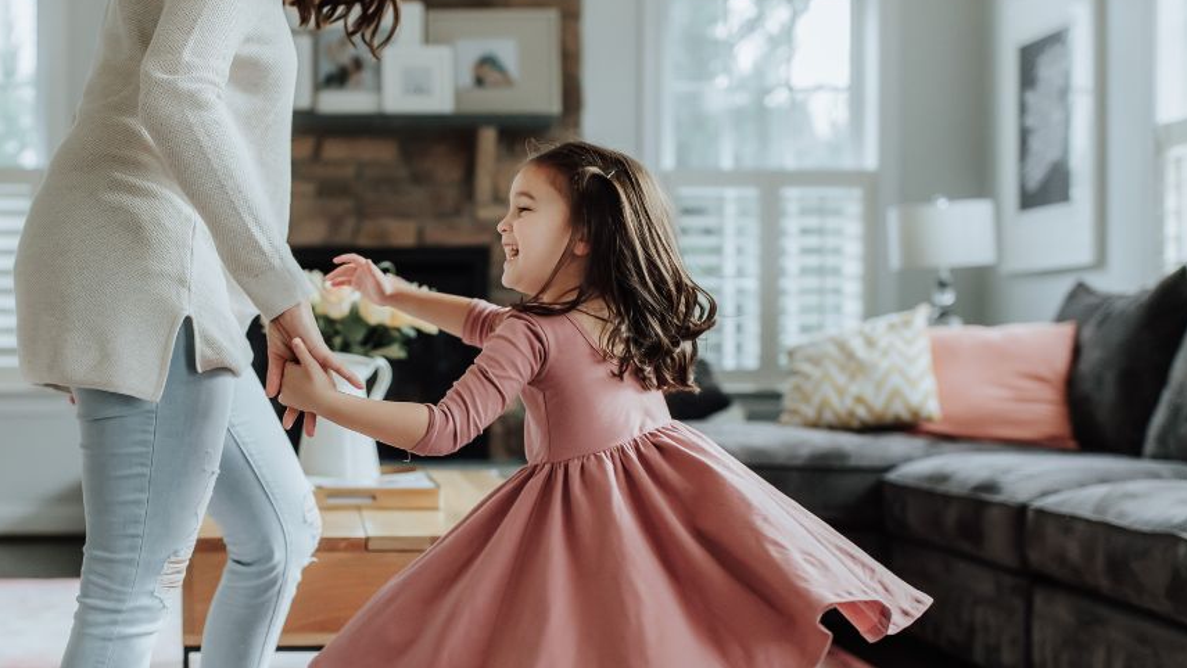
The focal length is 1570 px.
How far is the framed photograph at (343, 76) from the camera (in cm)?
577.0
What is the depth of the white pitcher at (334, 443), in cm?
301.6
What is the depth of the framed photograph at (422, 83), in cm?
580.9
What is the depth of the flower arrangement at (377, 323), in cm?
302.9
